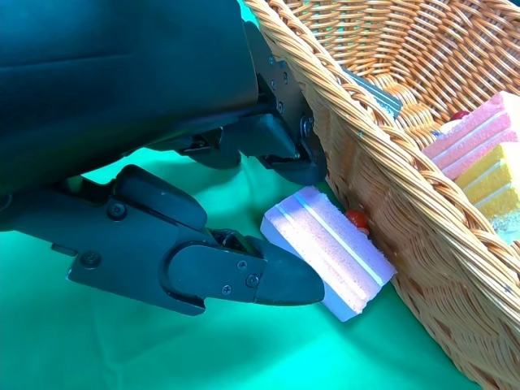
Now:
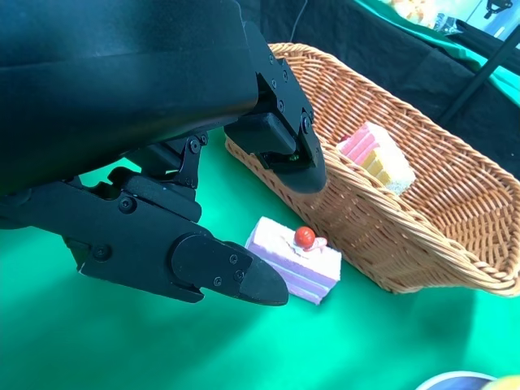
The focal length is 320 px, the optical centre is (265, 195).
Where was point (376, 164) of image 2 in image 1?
[499, 172]
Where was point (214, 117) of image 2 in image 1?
on the gripper
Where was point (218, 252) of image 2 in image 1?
on the gripper
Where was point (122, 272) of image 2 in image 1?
on the gripper
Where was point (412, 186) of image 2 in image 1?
out of view
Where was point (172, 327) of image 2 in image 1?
[118, 353]
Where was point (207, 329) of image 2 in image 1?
[162, 368]
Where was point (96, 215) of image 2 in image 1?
on the gripper
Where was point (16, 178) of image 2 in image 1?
on the gripper
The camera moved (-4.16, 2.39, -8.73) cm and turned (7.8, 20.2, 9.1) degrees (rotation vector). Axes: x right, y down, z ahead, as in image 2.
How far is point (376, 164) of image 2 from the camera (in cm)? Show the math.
Same point in image 1: (499, 172)
Lens distortion: small
Without the rotation = (499, 172) rotated by (-7.8, -20.2, -9.1) degrees = (354, 193)
Disparity in y = 193 - 164 = 29 px
Pixels from centre = 193 - 195 = -2 px
Depth = (focal length × move down - pixels from centre × move ahead) / disparity = (320 × 2.39 - (-2) × (-8.73)) / 29 = (764.8 - 17.46) / 29 = 747.34 / 29 = 25.8 cm
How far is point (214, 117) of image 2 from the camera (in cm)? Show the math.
Same point in image 1: it moves with the camera, so can't triangulate
Depth ≈ 8.8 cm
